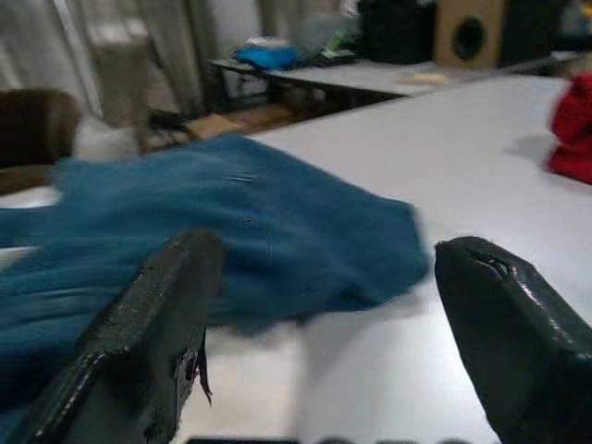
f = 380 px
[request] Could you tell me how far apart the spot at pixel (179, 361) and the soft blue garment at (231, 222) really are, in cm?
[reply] 10.9 centimetres
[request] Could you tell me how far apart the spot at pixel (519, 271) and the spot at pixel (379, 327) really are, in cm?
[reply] 18.1 centimetres
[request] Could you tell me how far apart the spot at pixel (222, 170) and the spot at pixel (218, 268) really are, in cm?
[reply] 12.3 centimetres
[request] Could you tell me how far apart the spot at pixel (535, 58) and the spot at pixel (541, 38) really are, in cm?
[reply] 4.9 centimetres
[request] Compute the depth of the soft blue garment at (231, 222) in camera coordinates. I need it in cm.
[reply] 18.0 centimetres
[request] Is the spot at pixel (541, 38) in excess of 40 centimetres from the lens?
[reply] Yes
